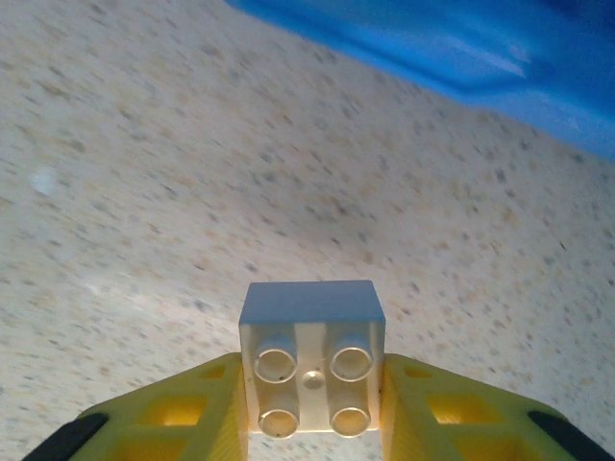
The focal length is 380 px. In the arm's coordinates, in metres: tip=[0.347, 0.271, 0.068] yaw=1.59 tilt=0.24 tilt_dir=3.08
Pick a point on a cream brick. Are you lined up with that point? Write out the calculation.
Cream brick: pixel (311, 336)
Where the gripper would land: (314, 374)
Offset right in the image ≈ -0.001 m
Offset up in the image ≈ 0.014 m
Image right, in the arm's axes = (cos(yaw), sin(yaw)) = (cos(1.59), sin(1.59)) = (-0.019, 1.000)
Image up, in the arm's axes = (-sin(yaw), cos(yaw)) = (-1.000, -0.019)
Move = offset right · image right + offset up · image up = -0.001 · (-0.019, 1.000) + 0.014 · (-1.000, -0.019) = (-0.014, -0.001) m
Target = tip + move = (0.347, 0.271) + (-0.014, -0.001) = (0.333, 0.270) m
Length of the move = √((-0.014)² + (-0.001)²) = 0.014 m
Lined up (within 0.02 m)? 0.014 < 0.02, so yes
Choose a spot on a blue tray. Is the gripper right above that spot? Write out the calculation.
Blue tray: pixel (461, 48)
Where the gripper would land: (314, 374)
Offset right in the image ≈ 0.032 m
Offset up in the image ≈ 0.074 m
Image right, in the arm's axes = (cos(yaw), sin(yaw)) = (cos(1.59), sin(1.59)) = (-0.019, 1.000)
Image up, in the arm's axes = (-sin(yaw), cos(yaw)) = (-1.000, -0.019)
Move = offset right · image right + offset up · image up = 0.032 · (-0.019, 1.000) + 0.074 · (-1.000, -0.019) = (-0.075, 0.031) m
Target = tip + move = (0.347, 0.271) + (-0.075, 0.031) = (0.272, 0.302) m
Length of the move = √((-0.075)² + 0.031²) = 0.081 m
Lined up (within 0.02 m)? 0.081 ≥ 0.02, so no
